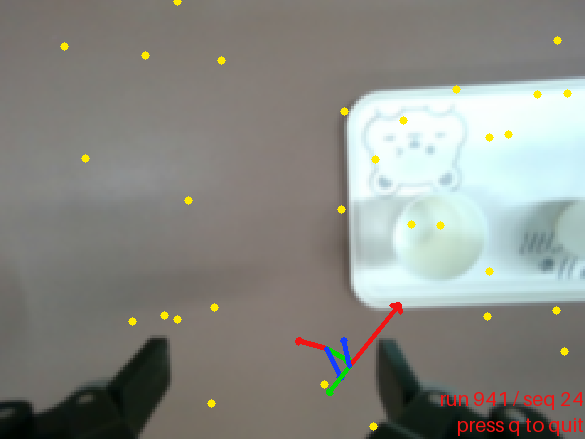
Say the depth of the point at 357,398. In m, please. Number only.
0.407

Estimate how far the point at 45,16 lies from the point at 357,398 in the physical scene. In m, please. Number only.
0.529

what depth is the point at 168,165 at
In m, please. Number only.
0.377

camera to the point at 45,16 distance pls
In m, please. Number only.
0.360

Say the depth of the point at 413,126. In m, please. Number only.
0.357

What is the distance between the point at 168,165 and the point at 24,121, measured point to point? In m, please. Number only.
0.164

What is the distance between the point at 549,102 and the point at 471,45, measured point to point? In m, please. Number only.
0.097

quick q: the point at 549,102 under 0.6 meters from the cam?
yes

